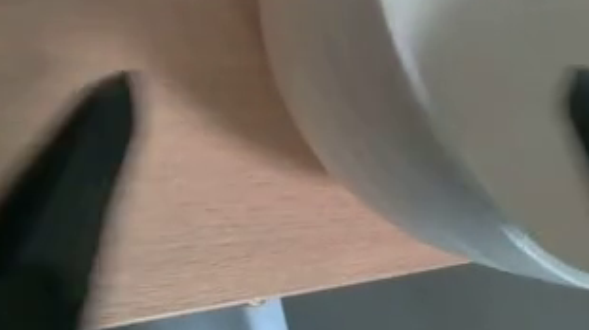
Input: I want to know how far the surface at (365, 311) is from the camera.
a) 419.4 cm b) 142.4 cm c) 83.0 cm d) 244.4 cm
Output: c)
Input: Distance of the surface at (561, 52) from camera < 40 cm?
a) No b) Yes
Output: b)
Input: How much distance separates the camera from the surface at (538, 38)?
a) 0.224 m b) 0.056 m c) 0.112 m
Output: a)
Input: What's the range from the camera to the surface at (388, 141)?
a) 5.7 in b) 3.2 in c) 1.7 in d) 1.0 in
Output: a)
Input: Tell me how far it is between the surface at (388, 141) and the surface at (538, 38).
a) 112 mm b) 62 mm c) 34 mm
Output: a)
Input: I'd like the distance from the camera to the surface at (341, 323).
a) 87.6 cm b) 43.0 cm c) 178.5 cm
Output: a)
